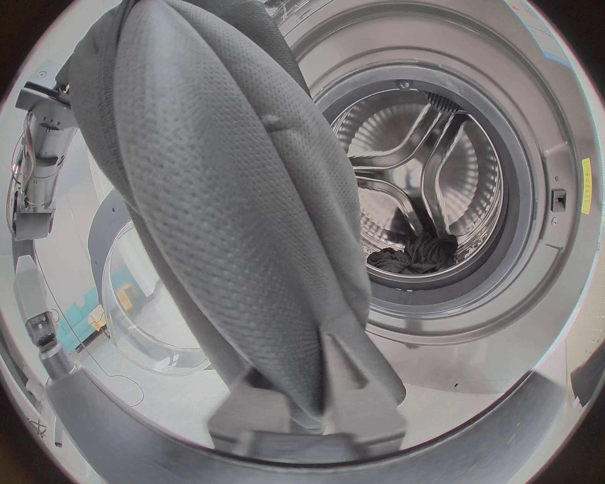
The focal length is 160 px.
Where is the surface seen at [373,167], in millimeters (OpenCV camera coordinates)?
(190, -199, 396)

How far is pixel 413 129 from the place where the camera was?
290 mm

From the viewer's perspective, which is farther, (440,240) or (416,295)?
(440,240)

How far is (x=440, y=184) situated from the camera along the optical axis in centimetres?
31.3

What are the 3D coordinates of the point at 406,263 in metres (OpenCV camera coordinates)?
(0.227, 0.048, 0.319)

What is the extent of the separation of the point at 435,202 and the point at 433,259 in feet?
0.484

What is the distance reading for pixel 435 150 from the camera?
28.1 centimetres

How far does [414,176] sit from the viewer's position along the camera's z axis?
0.337 metres

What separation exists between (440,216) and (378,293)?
28.8 centimetres

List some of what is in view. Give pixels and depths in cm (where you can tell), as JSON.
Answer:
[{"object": "drum", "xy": [428, 183], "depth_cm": 32.1}, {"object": "garment", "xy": [220, 189]}]

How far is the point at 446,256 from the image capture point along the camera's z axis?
1.008 ft

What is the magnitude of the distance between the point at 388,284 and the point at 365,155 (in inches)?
13.16

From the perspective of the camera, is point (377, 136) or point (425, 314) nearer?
point (425, 314)

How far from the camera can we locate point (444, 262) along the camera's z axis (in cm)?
29.8

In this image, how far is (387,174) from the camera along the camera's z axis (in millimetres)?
379

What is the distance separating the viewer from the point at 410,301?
0.216 meters

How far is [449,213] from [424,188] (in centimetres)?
10.0

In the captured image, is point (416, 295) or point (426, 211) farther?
point (426, 211)
